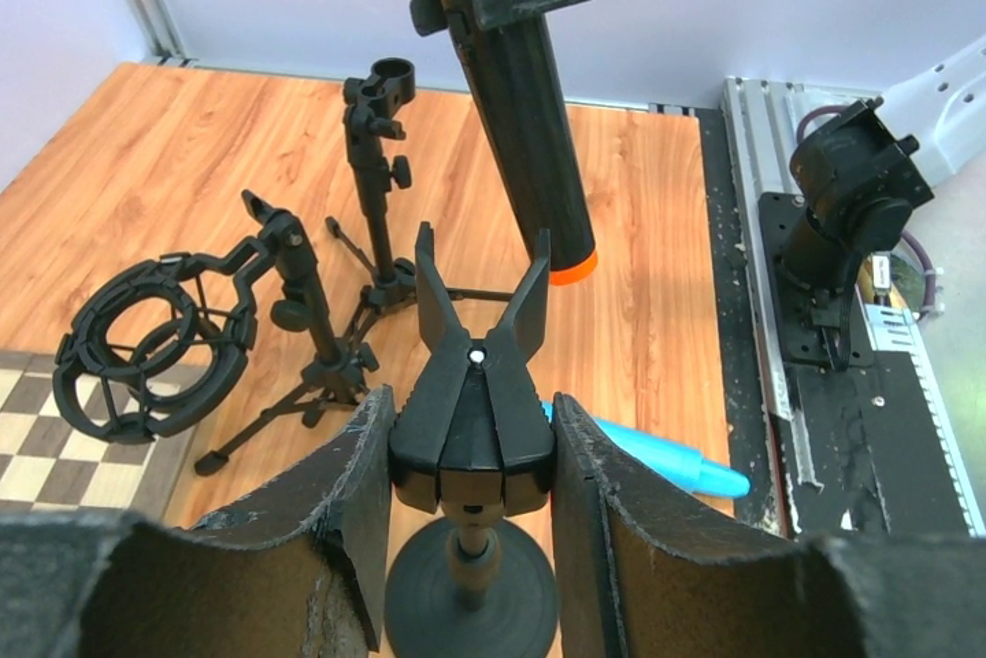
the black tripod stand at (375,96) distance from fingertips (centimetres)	27.3
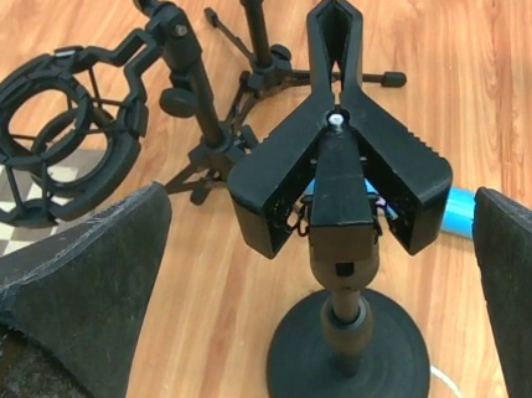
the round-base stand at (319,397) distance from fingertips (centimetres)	24.6
